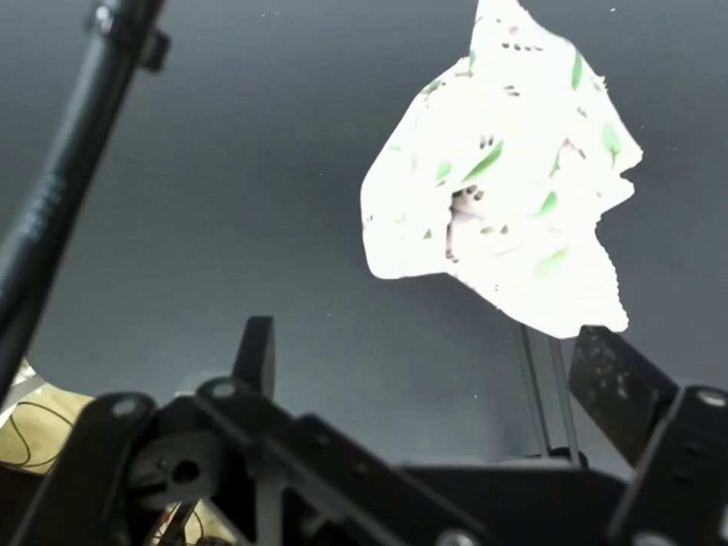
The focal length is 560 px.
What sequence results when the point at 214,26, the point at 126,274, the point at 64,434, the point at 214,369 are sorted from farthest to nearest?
the point at 64,434 > the point at 214,369 > the point at 126,274 > the point at 214,26

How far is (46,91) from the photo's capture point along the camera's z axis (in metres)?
0.508

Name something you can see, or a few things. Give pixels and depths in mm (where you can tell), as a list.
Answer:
- stand (547,403): 564 mm
- black cable (15,266)
- crumpled cloth (500,175): 196 mm

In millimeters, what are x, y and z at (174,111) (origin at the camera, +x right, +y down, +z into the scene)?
(-170, -145, 489)

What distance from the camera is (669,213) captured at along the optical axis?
0.454 m

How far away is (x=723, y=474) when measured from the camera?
90 mm

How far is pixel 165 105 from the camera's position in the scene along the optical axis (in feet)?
1.601

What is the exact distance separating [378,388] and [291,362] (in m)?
0.098

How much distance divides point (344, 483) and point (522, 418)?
0.538 metres

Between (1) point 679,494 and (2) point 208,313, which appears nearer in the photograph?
(1) point 679,494

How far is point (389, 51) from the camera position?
1.416 feet

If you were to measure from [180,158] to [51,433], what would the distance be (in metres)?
2.225

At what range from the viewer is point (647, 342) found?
1.680 ft

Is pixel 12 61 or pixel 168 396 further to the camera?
pixel 168 396

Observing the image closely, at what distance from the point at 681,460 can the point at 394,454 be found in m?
0.579

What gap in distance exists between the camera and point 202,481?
0.371 feet

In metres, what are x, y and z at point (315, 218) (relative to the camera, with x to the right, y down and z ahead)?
(-0.045, -0.051, 0.514)

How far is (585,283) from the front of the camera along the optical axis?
0.243 metres
